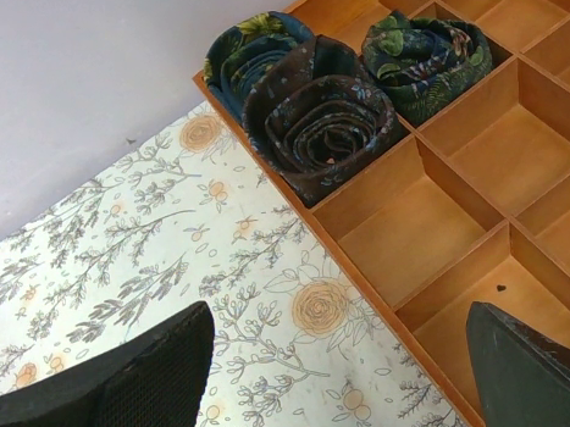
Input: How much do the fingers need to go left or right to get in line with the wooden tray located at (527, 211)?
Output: 104 mm right
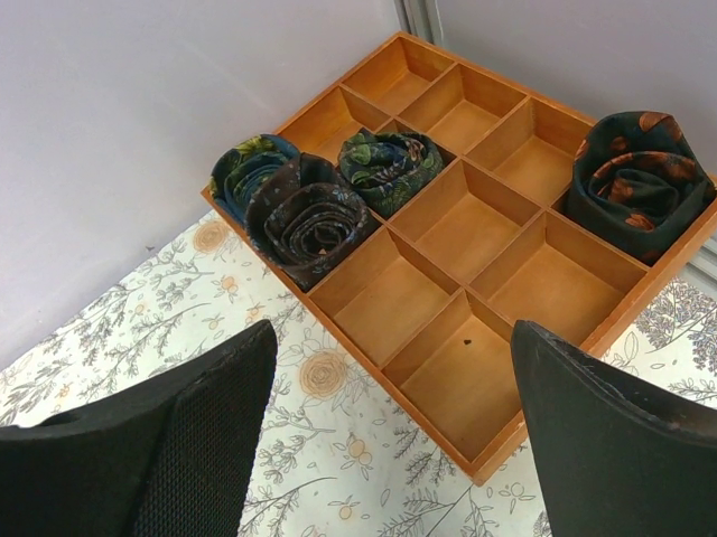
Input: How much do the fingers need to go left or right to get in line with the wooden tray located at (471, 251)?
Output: 61 mm right
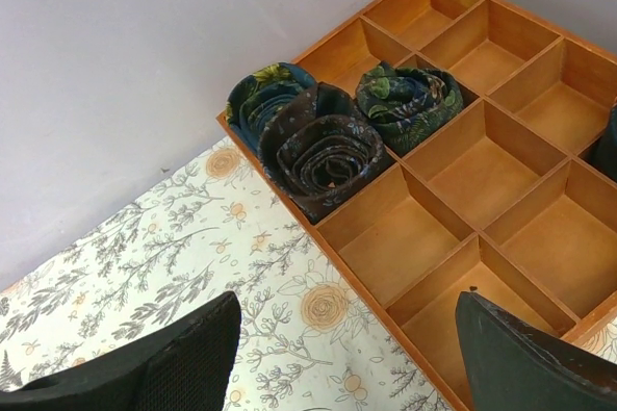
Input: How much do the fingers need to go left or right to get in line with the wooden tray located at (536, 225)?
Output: 139 mm right
